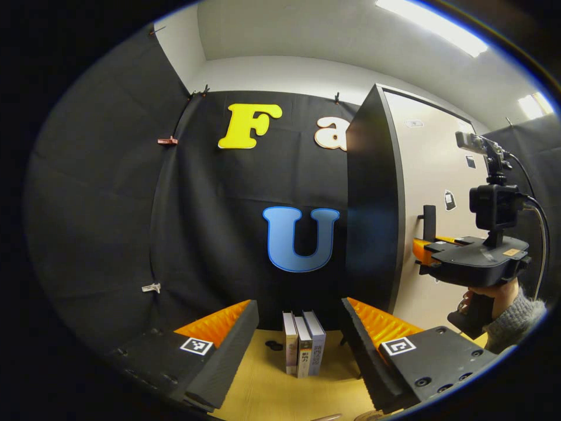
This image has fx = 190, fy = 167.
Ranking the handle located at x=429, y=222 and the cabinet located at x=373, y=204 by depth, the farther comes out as the cabinet.
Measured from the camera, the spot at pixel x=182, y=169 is 0.76 m away.
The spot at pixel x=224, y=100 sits 0.86 m from the camera.
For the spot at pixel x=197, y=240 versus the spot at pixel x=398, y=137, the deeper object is the spot at pixel x=197, y=240.
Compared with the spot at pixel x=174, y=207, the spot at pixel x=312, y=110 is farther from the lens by 0.16 m.
